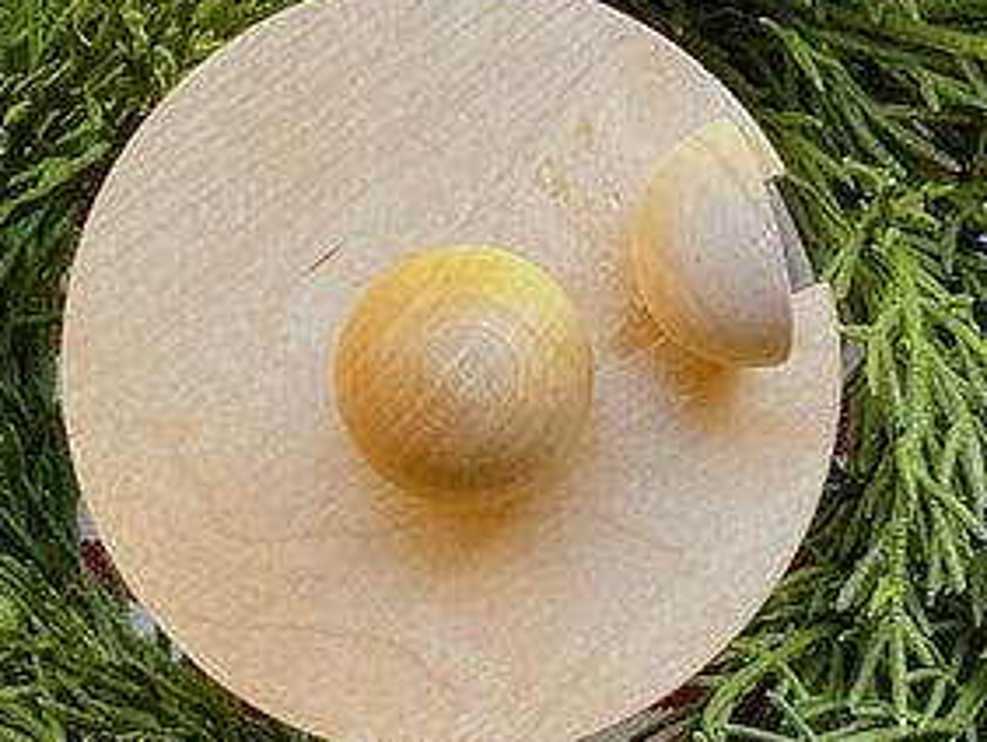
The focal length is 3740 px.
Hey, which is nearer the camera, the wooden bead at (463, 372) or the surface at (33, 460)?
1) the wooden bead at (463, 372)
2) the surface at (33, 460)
1
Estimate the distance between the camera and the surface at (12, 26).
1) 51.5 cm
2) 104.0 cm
1
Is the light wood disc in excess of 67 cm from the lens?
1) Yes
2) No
2
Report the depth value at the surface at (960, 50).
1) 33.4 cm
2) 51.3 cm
2
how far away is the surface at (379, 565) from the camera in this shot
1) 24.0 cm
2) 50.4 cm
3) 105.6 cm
2
